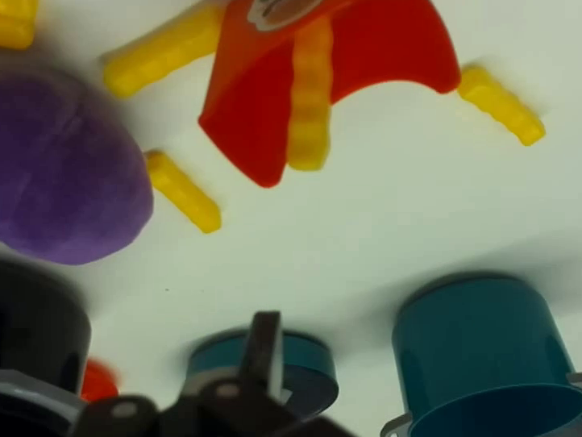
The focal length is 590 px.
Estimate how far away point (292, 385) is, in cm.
42.4
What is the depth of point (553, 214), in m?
0.347
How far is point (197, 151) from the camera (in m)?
0.281
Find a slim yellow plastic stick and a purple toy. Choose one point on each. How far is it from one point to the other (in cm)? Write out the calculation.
Slim yellow plastic stick: at (314, 38), depth ≈ 18.7 cm
Purple toy: at (20, 151), depth ≈ 20.7 cm
Offset in the image plane ≈ 10.8 cm
Depth offset = 20.7 - 18.7 = 2.0 cm
Straight-line distance = √(offset in the image plane² + depth offset²) = √(10.8² + 2.0²) = 11.0 cm
